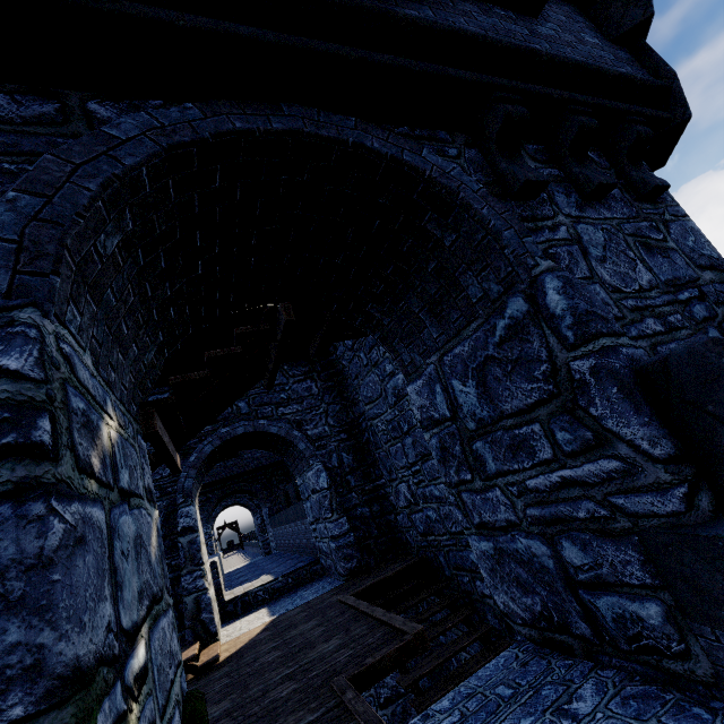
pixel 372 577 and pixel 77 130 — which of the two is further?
pixel 372 577

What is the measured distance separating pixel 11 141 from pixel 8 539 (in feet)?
6.36

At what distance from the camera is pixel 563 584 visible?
9.51ft

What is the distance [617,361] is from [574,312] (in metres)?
0.41

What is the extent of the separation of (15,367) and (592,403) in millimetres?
2986

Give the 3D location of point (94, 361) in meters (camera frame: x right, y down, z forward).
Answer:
(-1.48, 0.00, 2.00)

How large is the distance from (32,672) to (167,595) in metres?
2.02

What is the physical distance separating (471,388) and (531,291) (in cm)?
110

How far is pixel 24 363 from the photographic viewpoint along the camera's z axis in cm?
130

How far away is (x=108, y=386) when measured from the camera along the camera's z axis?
2203mm

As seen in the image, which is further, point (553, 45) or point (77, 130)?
point (553, 45)

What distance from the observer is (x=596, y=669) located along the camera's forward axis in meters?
2.73

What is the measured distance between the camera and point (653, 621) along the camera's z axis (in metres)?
2.33

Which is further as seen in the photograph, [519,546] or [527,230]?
[519,546]

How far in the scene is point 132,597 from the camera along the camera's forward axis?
176 centimetres

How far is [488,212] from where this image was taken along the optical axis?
2777mm

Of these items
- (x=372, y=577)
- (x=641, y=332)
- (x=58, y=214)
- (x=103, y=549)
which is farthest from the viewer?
(x=372, y=577)

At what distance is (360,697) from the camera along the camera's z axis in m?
3.47

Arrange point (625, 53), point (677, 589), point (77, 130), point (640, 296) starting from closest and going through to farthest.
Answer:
point (77, 130) < point (677, 589) < point (640, 296) < point (625, 53)

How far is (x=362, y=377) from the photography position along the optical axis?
9.31 m

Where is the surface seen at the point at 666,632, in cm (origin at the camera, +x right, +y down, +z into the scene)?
(191, 170, 227)

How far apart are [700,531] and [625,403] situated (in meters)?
0.75

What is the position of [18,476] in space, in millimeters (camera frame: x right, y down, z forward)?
(-1072, 358, 1130)
